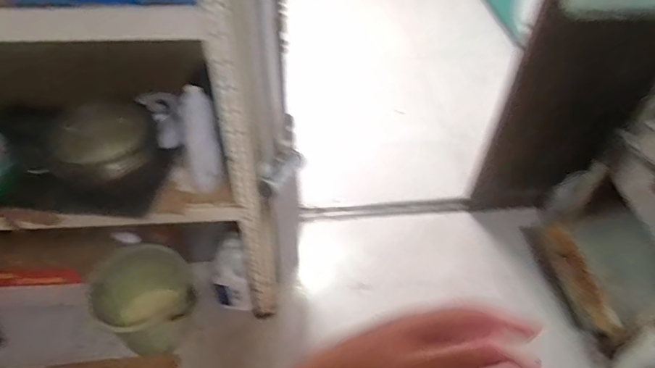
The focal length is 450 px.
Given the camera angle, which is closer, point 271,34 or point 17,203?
point 271,34

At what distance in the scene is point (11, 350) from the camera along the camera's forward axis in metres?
1.492

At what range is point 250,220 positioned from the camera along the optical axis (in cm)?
120.3

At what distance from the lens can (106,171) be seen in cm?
111.5

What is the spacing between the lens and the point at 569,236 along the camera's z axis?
1681 millimetres

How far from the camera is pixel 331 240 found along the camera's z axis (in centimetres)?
176.5

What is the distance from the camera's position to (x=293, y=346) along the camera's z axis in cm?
152.3

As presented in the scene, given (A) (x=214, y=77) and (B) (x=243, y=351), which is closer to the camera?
(A) (x=214, y=77)

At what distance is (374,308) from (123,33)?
3.917 ft

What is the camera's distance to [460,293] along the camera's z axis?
64.11 inches

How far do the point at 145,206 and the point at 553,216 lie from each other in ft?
4.759

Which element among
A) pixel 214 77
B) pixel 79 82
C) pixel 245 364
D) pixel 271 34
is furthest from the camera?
pixel 245 364

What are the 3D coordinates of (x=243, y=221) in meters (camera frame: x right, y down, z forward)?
(-0.221, 0.099, 1.198)

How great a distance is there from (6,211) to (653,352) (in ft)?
5.746

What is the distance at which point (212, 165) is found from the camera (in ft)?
3.789

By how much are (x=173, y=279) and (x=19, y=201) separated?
20.17 inches

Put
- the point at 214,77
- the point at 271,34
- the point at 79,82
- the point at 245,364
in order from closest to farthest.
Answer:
the point at 214,77 < the point at 271,34 < the point at 79,82 < the point at 245,364

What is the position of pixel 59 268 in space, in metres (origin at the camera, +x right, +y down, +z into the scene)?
(-0.951, 0.300, 1.609)

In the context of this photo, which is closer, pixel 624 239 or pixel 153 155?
pixel 153 155

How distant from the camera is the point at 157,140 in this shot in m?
1.197

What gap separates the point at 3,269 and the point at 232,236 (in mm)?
860

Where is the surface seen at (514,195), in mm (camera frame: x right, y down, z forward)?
(747, 48, 1816)

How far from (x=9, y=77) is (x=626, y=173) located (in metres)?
1.805
